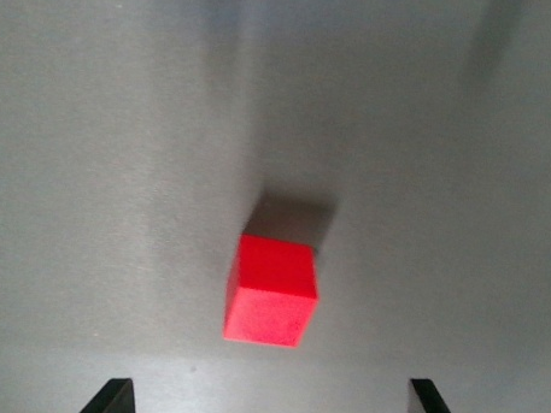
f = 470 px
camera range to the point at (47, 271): 0.23m
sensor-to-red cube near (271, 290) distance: 0.19m
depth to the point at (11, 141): 0.19m
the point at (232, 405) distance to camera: 0.31m
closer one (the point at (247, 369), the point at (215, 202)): The point at (215, 202)
